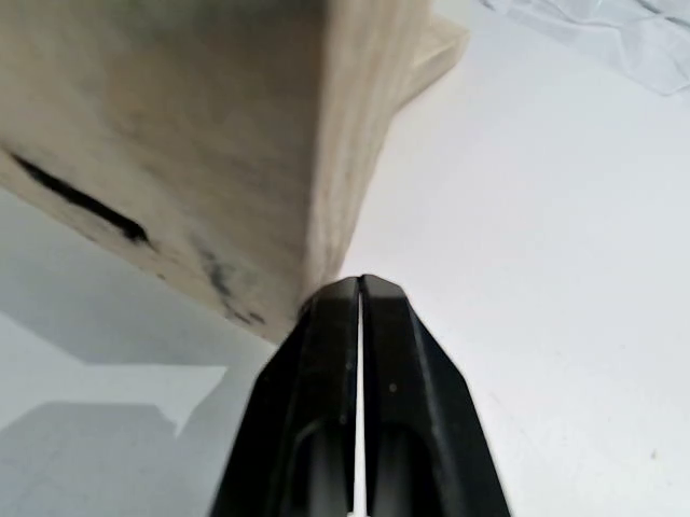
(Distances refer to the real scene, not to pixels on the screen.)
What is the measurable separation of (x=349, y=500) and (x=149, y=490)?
0.056 m

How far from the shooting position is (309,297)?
0.086 m

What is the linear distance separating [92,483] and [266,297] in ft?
0.209

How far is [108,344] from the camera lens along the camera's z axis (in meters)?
0.100

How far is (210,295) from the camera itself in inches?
4.36

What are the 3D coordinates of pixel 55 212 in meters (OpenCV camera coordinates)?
(-0.105, -0.022, 0.116)

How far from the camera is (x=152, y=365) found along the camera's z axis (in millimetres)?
99

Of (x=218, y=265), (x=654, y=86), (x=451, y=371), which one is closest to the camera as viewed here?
(x=451, y=371)

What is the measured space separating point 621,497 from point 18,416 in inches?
7.12

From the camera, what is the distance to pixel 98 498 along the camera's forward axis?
0.082m

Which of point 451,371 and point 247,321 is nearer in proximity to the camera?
point 451,371

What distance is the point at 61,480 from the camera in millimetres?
82

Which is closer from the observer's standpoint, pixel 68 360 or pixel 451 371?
pixel 451 371

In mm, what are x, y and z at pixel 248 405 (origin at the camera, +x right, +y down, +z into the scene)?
(-19, 24, 60)

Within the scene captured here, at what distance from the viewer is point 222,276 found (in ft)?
0.320

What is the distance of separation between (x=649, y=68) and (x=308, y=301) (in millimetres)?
412

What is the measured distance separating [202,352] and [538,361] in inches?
4.70

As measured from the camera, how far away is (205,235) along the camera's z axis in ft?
0.267

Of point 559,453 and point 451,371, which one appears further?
point 559,453

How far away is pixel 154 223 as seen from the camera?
9.1 cm

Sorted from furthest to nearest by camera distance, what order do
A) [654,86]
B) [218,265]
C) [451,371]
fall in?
[654,86] > [218,265] > [451,371]

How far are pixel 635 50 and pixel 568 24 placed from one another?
0.243ft

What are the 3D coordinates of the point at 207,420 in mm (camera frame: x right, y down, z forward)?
(-41, 42, 94)
